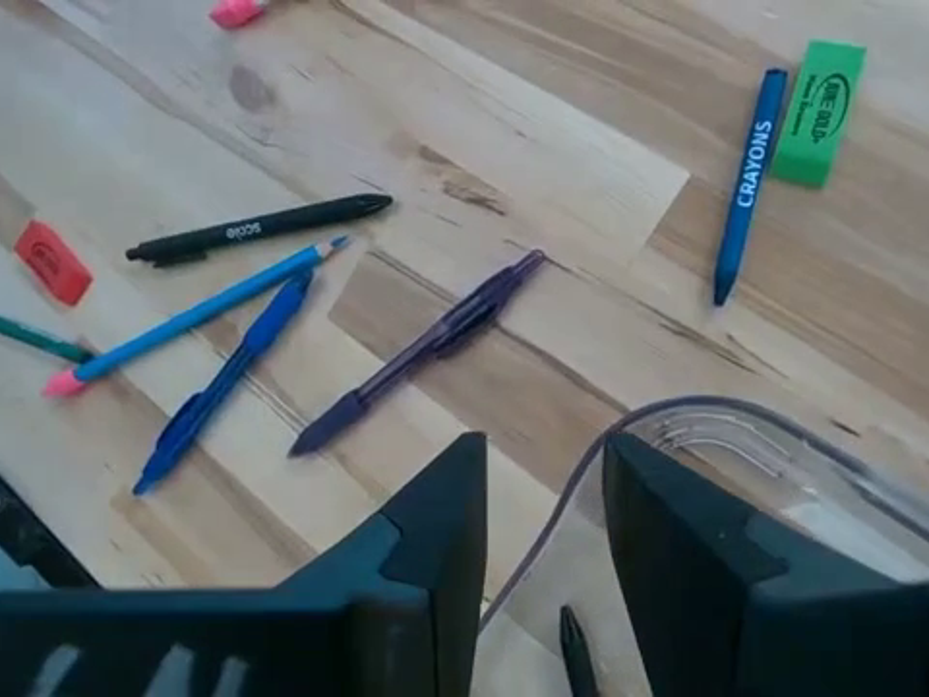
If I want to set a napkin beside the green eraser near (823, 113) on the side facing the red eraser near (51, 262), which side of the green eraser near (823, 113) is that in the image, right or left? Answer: left
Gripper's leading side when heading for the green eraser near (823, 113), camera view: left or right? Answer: right
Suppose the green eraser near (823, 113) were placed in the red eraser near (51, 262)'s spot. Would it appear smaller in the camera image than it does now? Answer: yes
